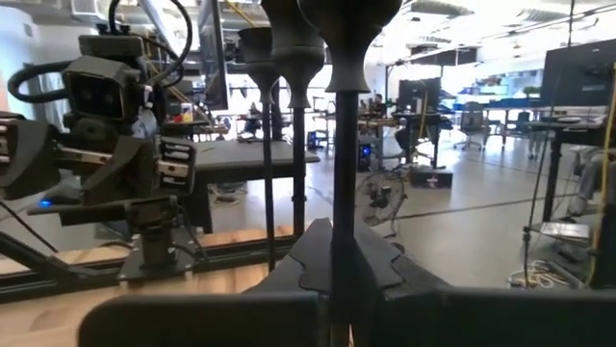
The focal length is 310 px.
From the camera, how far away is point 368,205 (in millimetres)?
2905

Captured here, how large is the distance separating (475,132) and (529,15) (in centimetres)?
203.4

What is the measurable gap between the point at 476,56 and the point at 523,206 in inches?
114.05

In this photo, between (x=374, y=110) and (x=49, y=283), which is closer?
(x=49, y=283)

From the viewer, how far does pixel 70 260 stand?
60.7 centimetres

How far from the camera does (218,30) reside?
843 millimetres

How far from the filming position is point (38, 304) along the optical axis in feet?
1.62

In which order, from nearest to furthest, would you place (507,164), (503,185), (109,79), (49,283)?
(109,79) → (49,283) → (503,185) → (507,164)

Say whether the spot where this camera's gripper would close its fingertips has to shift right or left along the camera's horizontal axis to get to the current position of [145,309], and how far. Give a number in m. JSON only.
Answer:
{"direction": "left", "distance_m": 0.028}

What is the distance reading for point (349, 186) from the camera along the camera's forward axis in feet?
0.28

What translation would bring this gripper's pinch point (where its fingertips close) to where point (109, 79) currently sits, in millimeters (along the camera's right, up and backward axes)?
(-183, 102, -160)

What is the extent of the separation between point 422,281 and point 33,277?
0.71 meters

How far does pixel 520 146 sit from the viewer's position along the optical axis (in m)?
5.05

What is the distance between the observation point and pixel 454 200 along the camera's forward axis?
11.398 feet

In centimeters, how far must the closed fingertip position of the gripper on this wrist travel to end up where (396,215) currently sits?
314.3

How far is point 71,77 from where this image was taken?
10.63 inches

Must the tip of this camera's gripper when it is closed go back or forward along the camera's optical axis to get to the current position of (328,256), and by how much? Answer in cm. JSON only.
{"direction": "back", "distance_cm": 3.6}

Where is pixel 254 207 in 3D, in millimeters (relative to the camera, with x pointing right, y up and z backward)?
(-564, -355, -3351)

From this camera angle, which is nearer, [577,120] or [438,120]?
[577,120]

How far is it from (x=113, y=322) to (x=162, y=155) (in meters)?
0.30

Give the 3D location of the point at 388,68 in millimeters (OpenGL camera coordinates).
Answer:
(1292, 1677, -4930)

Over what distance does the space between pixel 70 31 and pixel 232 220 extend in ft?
13.22

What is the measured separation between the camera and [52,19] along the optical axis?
435.9 centimetres

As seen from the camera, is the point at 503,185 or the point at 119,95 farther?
the point at 503,185

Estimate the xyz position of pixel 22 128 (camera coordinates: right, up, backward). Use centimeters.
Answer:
(-23.4, 3.8, -25.4)

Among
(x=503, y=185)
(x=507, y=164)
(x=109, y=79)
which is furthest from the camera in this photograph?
(x=507, y=164)

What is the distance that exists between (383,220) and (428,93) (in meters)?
2.19
